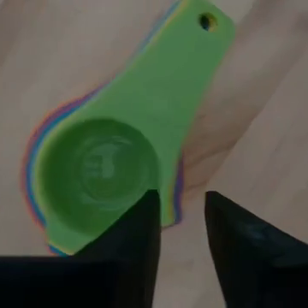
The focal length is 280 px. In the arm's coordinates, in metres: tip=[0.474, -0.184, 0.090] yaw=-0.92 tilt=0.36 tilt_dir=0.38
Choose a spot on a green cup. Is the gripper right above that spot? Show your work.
Green cup: at (104, 175)
Going straight down, the gripper lands at: (181, 199)
Offset right in the image ~ -0.036 m
Offset up in the image ~ 0.009 m
Image right, in the arm's axes = (cos(yaw), sin(yaw)) = (cos(-0.92), sin(-0.92)) = (0.606, -0.796)
Image up, in the arm's axes = (-sin(yaw), cos(yaw)) = (0.796, 0.606)
Move = offset right * image right + offset up * image up = -0.036 * (0.606, -0.796) + 0.009 * (0.796, 0.606) = (-0.015, 0.034) m
Target = tip + move = (0.474, -0.184) + (-0.015, 0.034) = (0.459, -0.150) m
Distance to move = sqrt((-0.015)**2 + 0.034**2) = 0.037 m
Lined up (within 0.02 m)? 0.037 >= 0.02, so no
